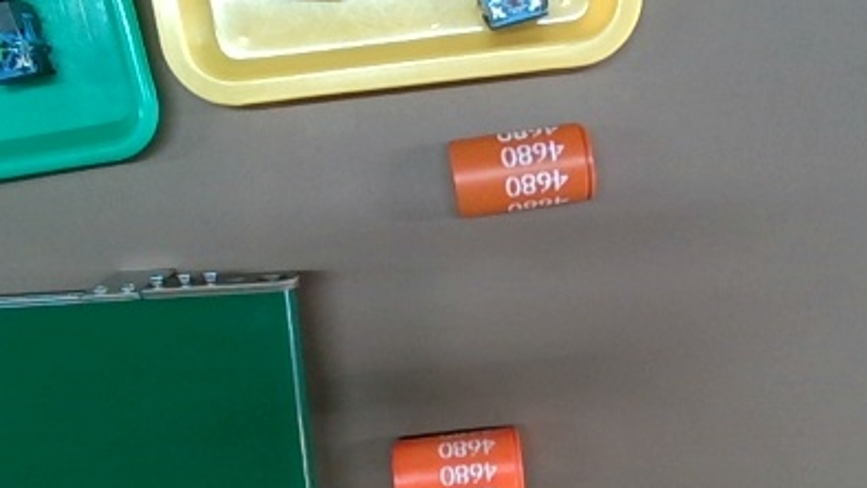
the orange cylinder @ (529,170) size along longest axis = 78 millimetres.
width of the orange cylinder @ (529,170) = 45 millimetres.
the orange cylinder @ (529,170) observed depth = 480 millimetres.
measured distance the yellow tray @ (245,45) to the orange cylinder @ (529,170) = 180 millimetres.
